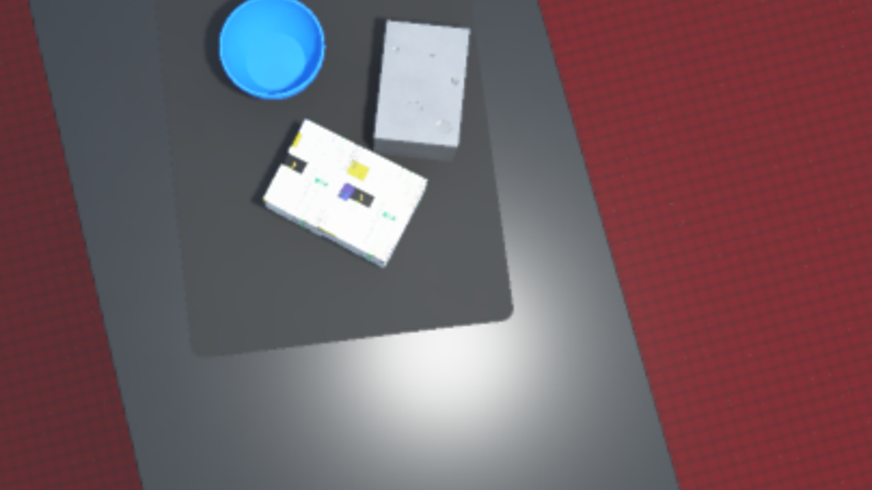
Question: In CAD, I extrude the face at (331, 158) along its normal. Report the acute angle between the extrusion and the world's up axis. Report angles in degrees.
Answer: 0

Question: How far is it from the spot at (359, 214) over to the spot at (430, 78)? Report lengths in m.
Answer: 0.156

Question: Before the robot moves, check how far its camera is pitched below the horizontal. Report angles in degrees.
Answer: 80

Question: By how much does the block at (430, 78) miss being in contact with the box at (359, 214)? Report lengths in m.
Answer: 0.012

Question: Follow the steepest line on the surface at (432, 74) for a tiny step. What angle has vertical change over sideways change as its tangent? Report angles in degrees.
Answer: 0

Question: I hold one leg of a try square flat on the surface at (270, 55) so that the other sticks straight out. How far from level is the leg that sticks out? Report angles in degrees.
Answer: 90

